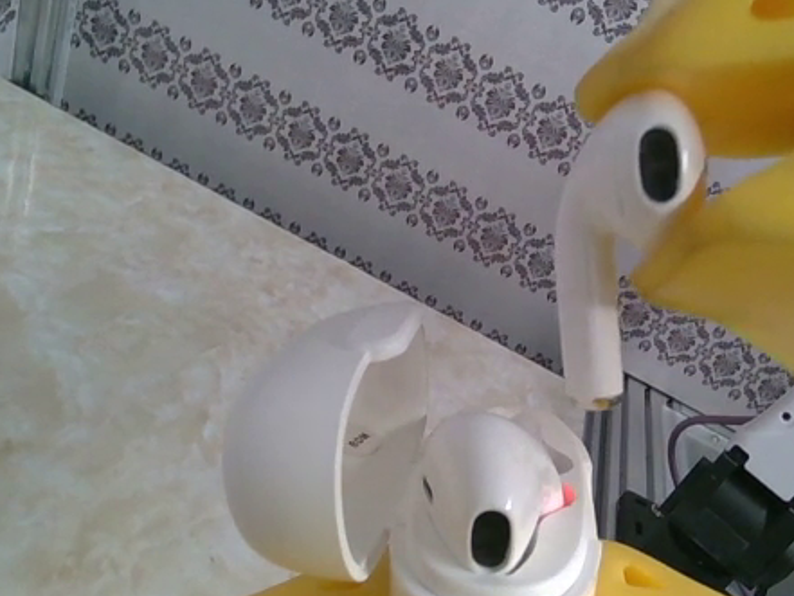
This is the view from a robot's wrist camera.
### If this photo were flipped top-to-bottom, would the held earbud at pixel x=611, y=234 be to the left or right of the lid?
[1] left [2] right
[2] right

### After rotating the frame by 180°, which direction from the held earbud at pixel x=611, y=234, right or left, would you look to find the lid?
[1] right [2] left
[1] right

